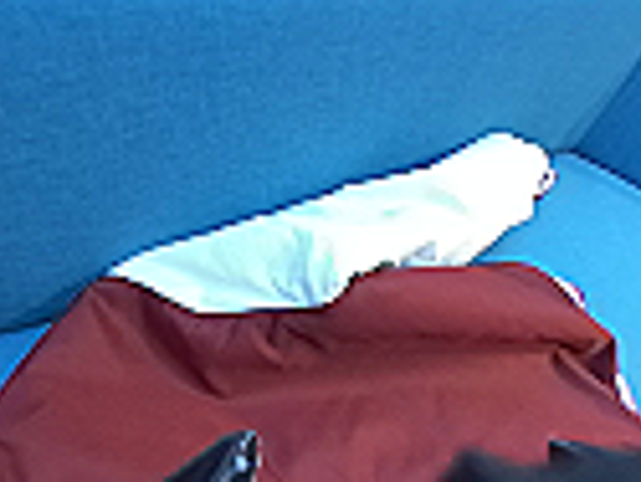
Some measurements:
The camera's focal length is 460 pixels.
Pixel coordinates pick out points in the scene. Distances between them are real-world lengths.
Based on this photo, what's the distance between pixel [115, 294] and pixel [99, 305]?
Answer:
1.5 cm.
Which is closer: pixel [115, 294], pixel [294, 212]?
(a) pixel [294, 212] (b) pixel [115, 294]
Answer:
(b) pixel [115, 294]
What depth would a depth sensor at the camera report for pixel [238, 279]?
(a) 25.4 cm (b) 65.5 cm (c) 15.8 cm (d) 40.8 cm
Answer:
(d) 40.8 cm
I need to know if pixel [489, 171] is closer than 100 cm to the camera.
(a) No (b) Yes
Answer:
(b) Yes
